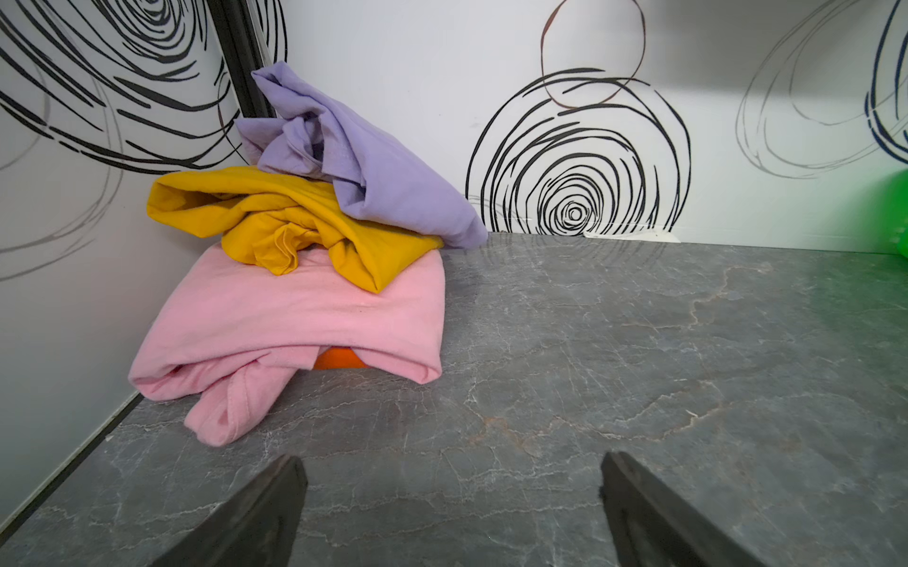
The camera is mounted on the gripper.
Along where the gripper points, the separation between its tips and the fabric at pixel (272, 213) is 0.175 m.
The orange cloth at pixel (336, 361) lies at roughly 0.253 m from the camera.
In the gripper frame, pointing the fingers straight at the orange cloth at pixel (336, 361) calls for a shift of 0.092 m to the left and 0.075 m down.
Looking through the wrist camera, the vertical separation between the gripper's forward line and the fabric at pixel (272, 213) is 0.026 m up.
